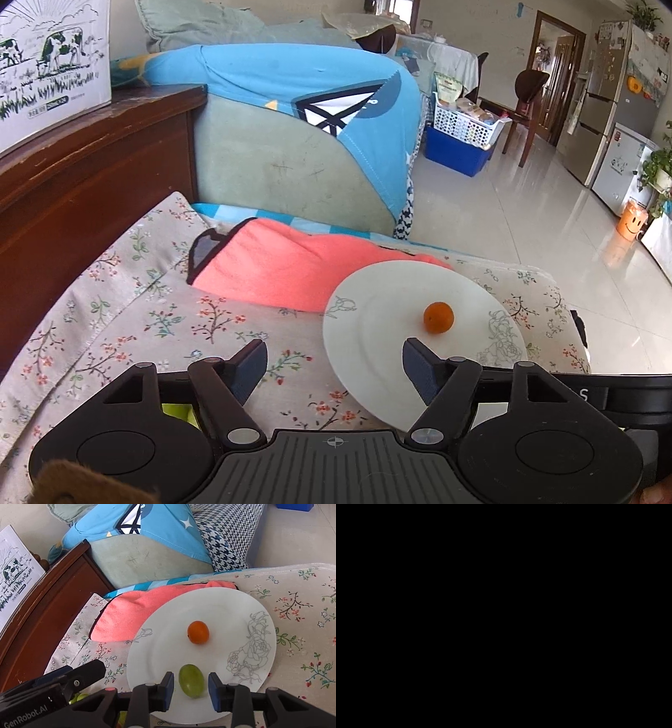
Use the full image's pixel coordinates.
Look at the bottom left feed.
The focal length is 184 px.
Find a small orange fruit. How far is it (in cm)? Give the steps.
Position in the image: (198, 632)
Edge pixels: (198, 620), (198, 644)
Apparent size = 644 − 620 = 24 px
True size ≈ 3.0 cm
Distance from the camera = focal length × true size ÷ apparent size = 184 × 3.0 ÷ 24 = 23.0 cm
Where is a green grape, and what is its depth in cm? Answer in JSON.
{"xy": [192, 683], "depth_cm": 19.4}
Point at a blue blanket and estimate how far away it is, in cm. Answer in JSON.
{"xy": [142, 517], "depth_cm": 30.0}
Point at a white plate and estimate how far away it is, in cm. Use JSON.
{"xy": [167, 645], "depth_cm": 26.6}
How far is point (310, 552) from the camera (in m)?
0.76
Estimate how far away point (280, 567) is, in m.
0.28
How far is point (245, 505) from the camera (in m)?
0.65
